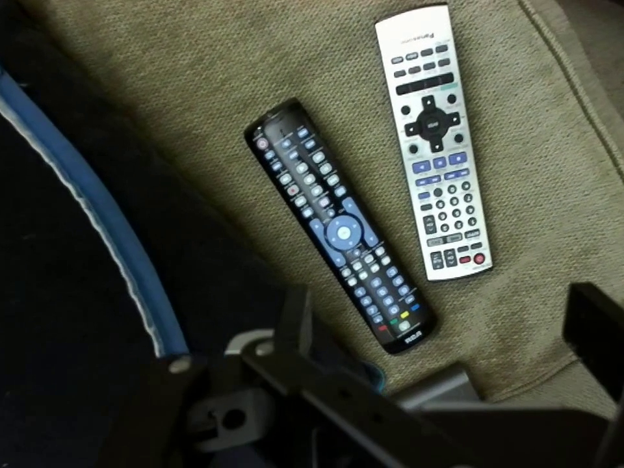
**the depth at the grey-beige seat at (550, 194)? Roughly is fine. Tell me briefly.**
In camera coordinates, the grey-beige seat at (550, 194) has a depth of 0.35 meters.

**Please give distance of the grey-beige seat at (550, 194) from the silver remote at (436, 143). Roughly is fine. Tell me briefly.**
distance from the grey-beige seat at (550, 194) to the silver remote at (436, 143) is roughly 0.10 meters

**Compute the norm of the vector from the spot at (259, 345) to the black remote at (342, 230). Roughly is fine. Tell me briefly.**
The distance of the spot at (259, 345) from the black remote at (342, 230) is about 0.23 meters.

**Does the gap between the lens and the black remote at (342, 230) exceed 0.1 meters? (Y/N)**
Y

**From where the camera is, is the spot at (259, 345) the more distant one compared to the silver remote at (436, 143)? (Y/N)**
N

**i need the depth for the spot at (286, 214)
Roughly is fine. Tell me briefly.**
The spot at (286, 214) sits 0.37 meters from the camera.

